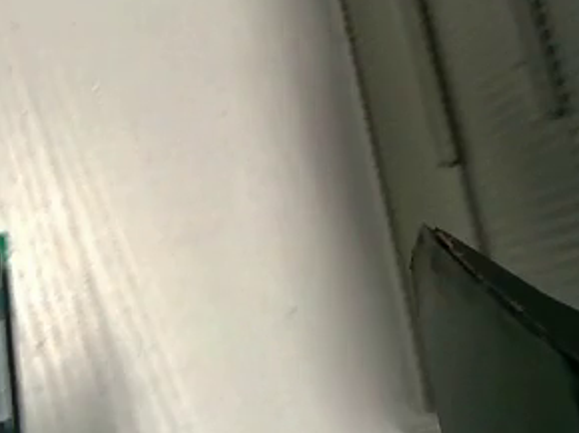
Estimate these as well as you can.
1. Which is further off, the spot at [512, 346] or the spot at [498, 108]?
The spot at [498, 108] is further.
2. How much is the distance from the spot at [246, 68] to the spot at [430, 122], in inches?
The distance is about 3.0 in.
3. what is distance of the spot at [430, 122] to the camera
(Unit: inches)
That's 11.4 in.
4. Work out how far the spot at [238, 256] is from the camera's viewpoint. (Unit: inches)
Close to 11.5 in.
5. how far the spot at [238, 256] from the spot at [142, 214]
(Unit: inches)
About 1.5 in, straight-line.
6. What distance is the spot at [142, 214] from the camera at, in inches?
Estimated at 11.0 in.
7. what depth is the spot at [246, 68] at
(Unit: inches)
It's about 12.3 in away.
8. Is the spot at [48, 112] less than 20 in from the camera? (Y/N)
Y.
